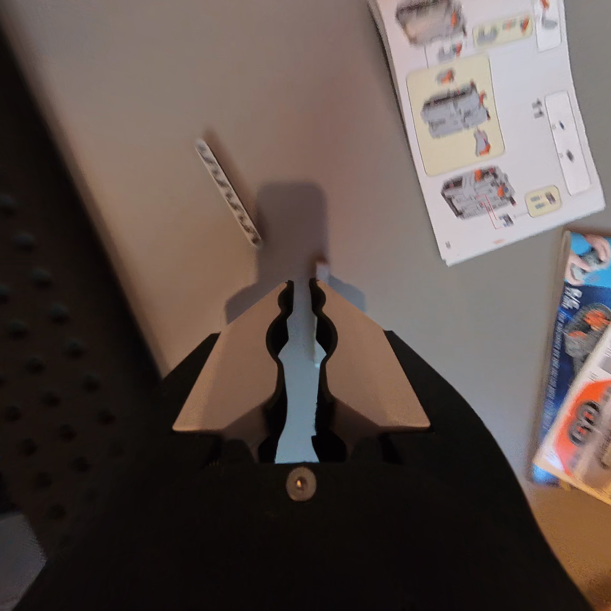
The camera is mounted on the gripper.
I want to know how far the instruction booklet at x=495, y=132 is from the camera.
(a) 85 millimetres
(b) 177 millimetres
(b)
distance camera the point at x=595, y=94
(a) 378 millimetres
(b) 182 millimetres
(b)
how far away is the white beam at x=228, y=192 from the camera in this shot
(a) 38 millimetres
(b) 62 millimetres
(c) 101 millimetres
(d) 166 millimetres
(d)
